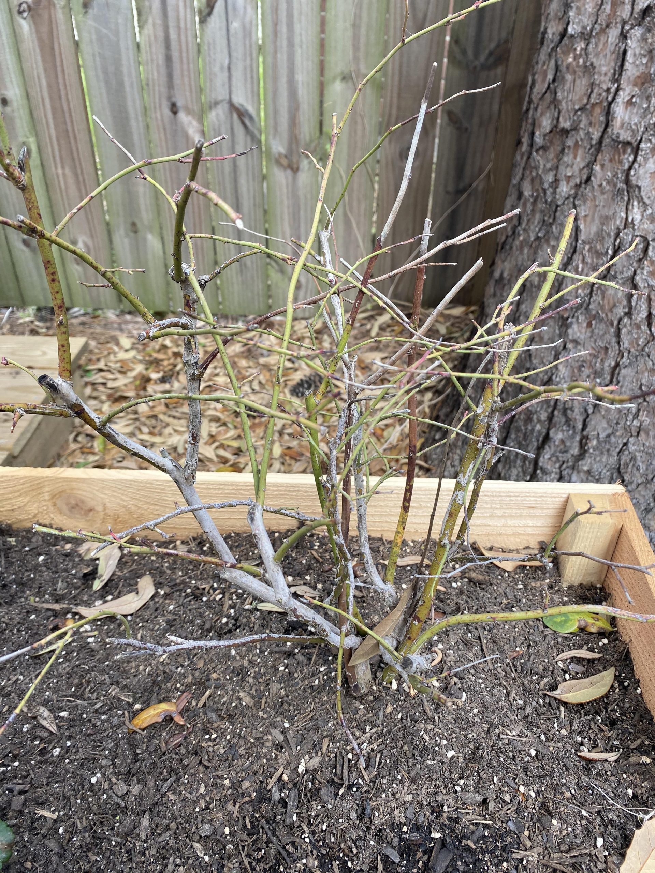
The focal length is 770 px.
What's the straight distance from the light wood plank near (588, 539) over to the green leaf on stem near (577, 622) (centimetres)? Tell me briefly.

Roughly 10.4 cm in a straight line.

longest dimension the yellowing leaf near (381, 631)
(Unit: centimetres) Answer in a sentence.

I'd put the yellowing leaf near (381, 631) at 10.2 cm.

